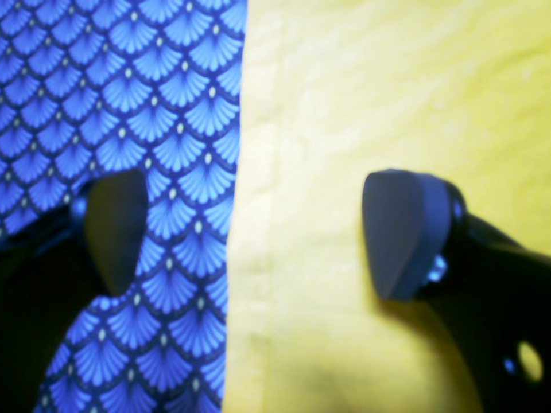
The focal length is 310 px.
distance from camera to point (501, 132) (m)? Approximately 0.135 m
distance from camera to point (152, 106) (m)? Approximately 0.188 m
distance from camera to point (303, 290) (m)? Approximately 0.143 m
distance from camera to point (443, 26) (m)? Approximately 0.148 m
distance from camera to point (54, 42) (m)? Approximately 0.217 m
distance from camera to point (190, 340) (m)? Approximately 0.158 m
